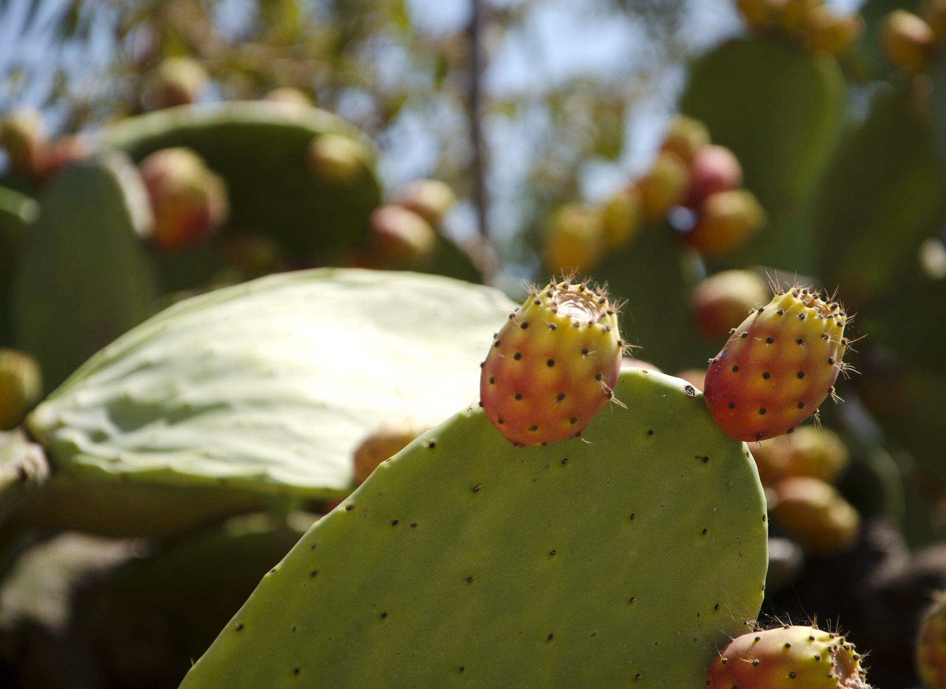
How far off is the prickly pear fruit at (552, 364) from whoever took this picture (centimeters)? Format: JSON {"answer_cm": 51.0}
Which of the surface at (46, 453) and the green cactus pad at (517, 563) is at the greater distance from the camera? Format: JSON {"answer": "surface at (46, 453)"}
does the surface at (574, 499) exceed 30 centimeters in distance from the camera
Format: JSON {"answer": true}
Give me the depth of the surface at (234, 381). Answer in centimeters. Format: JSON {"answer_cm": 66.8}
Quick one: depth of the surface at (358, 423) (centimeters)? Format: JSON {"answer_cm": 66.6}
